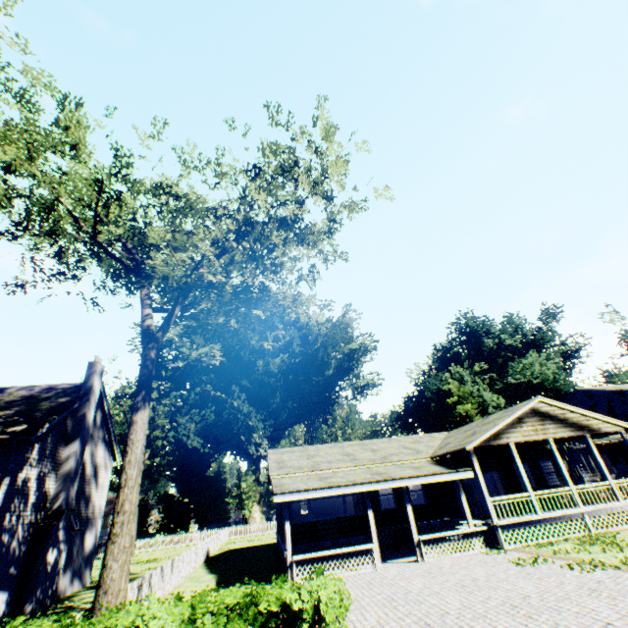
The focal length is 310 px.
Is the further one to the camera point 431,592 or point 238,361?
point 238,361

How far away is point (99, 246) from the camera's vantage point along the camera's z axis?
13406 mm

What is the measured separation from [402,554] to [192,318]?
127 ft

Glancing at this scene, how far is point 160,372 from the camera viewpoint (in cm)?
4350

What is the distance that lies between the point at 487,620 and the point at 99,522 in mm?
23687

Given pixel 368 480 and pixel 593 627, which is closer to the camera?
pixel 593 627

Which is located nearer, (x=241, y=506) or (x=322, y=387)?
(x=241, y=506)

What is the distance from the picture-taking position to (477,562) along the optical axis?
42.8 ft

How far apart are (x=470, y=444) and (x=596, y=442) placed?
54.5ft

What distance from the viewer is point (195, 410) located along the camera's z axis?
127ft

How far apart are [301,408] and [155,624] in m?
49.6

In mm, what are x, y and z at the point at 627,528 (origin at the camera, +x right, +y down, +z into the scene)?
(15819, 10818, 15844)

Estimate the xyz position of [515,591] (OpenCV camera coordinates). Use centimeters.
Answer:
(601, 826, 936)

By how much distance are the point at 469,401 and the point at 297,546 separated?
35551mm

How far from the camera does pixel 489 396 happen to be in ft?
149

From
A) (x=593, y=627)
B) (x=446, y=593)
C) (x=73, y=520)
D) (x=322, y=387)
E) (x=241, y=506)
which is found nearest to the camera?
(x=593, y=627)

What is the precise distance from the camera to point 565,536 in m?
15.4

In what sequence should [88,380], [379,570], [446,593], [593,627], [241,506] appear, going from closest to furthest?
[593,627] → [446,593] → [379,570] → [88,380] → [241,506]

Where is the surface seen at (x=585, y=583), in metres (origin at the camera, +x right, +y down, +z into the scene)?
(8.01, 7.95, 9.27)

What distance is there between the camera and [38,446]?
50.8 ft

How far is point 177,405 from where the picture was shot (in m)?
39.4

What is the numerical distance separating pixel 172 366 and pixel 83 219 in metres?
27.1

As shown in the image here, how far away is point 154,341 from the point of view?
11648 millimetres
